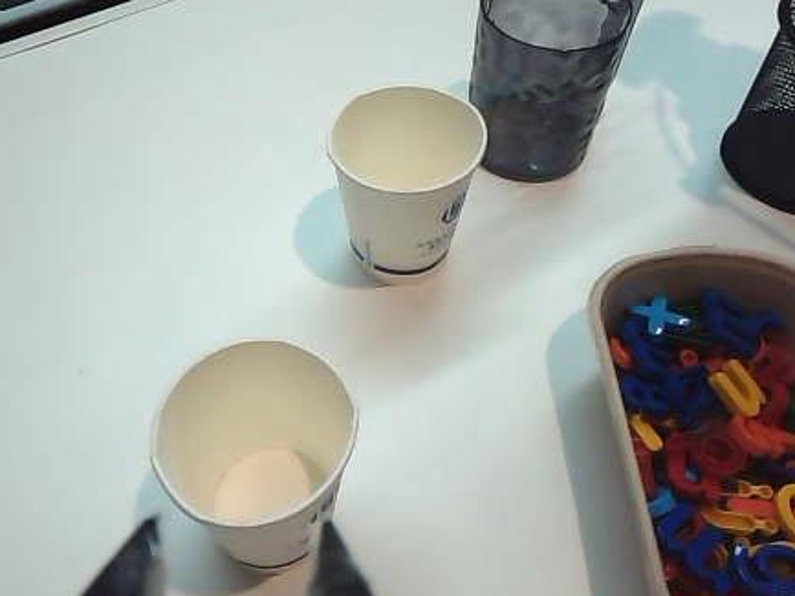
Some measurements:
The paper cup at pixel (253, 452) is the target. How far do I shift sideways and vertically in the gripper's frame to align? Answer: Left by 2.2 cm; down by 19.3 cm.
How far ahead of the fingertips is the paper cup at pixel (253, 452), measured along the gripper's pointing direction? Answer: 21.2 cm.
